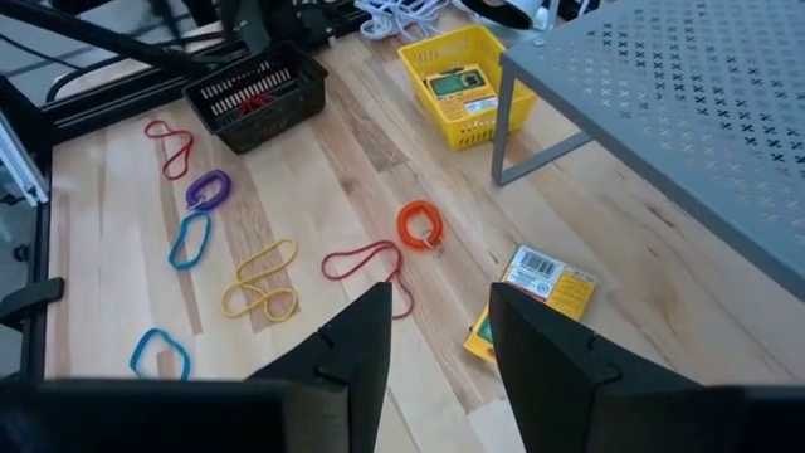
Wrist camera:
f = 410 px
Q1. Give me the depth of the orange coil. Give it in centimeters.
A1. About 42.6 cm.

Q2. For a two-finger grasp, how wide is the orange coil? Give it in centimeters.
A2. About 4.5 cm.

